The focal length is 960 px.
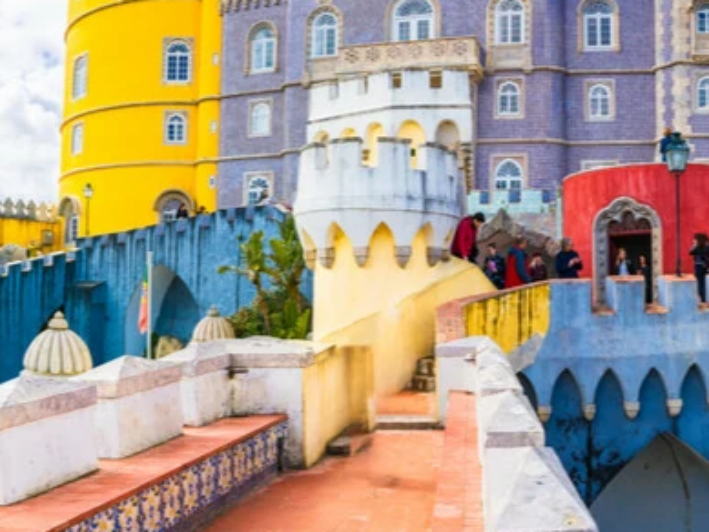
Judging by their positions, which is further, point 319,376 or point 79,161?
point 79,161

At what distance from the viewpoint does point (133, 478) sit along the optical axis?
265 inches

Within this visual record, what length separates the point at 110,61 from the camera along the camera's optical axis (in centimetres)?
4013

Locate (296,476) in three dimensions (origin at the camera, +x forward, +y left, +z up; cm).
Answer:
(876, 47, -184)

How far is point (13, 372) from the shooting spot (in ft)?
101

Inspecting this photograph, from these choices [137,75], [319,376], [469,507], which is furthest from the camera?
[137,75]

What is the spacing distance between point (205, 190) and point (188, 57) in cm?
521

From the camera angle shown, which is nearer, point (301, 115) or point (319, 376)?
point (319, 376)

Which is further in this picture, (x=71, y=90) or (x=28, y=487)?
(x=71, y=90)

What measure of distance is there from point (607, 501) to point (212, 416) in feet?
22.2

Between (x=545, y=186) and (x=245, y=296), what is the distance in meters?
9.89

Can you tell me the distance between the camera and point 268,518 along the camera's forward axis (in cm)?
740

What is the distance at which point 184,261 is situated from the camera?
96.9 feet

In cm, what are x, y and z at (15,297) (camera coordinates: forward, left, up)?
(3129, 954, -95)

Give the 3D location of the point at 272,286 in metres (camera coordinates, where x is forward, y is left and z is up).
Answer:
(25.82, 1.95, -0.54)

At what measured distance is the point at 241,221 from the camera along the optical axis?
27940 mm

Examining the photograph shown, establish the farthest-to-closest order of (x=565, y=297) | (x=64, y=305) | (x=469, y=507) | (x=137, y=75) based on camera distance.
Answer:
(x=137, y=75)
(x=64, y=305)
(x=565, y=297)
(x=469, y=507)

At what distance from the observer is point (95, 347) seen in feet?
106

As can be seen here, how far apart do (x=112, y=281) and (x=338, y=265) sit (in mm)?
20265

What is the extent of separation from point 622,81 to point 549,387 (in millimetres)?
21793

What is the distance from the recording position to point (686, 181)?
16.6m

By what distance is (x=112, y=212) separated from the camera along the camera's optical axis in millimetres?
39675

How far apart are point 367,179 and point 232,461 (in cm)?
529
